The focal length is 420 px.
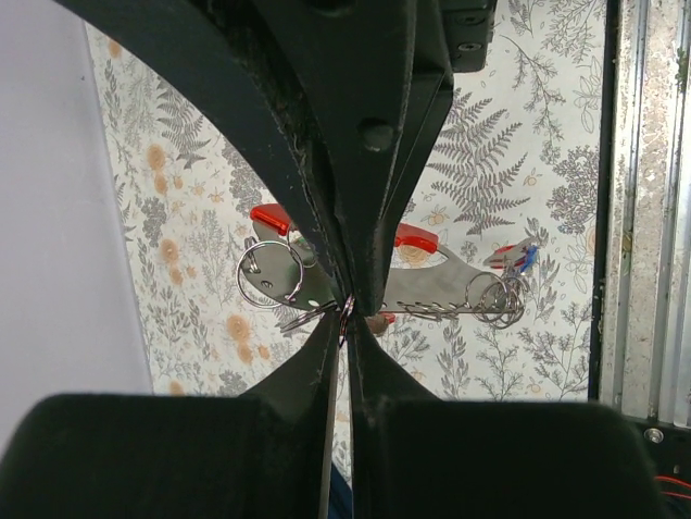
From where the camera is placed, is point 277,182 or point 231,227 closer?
point 277,182

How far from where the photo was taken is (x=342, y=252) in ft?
0.396

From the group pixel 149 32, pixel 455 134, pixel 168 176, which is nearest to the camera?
pixel 149 32

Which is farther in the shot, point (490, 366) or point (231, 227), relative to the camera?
point (231, 227)

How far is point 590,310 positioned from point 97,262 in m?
0.729

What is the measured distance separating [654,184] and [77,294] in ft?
2.584

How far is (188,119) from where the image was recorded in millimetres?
598

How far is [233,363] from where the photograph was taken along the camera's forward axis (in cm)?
66.3

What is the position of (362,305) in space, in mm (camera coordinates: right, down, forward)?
(6, 15, 138)

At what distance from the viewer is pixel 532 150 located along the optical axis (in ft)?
1.317

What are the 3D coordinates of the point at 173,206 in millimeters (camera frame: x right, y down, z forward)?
(-265, -82, 652)

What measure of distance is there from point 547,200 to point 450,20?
0.353 m

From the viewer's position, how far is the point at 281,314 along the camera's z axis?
594 millimetres

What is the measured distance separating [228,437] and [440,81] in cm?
11.2

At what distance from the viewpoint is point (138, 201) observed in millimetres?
688

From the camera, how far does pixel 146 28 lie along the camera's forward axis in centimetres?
6.4

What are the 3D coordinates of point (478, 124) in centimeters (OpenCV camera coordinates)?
(13.2, -13.4, 42.0)

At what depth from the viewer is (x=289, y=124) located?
0.086 metres

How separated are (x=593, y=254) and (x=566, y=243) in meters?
0.026

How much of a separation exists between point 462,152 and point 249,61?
39.5cm

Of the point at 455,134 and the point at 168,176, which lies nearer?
the point at 455,134

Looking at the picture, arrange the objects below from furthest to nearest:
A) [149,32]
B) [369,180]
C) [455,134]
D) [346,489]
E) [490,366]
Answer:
[346,489] > [490,366] > [455,134] > [369,180] > [149,32]

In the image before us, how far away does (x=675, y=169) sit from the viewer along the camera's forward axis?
1.158ft
